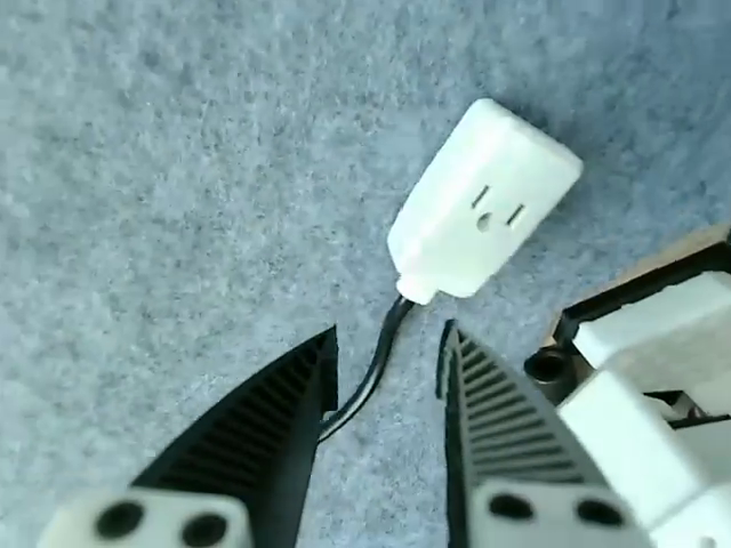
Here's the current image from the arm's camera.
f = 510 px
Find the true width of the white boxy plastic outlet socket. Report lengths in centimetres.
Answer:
My estimate is 3.2 cm.
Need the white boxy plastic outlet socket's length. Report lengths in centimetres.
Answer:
That's around 5.7 cm.
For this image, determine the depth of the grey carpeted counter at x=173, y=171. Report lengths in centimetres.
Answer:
Somewhere near 13.3 cm.
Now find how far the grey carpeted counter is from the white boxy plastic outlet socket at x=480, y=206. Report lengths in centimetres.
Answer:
Estimated: 7.9 cm.
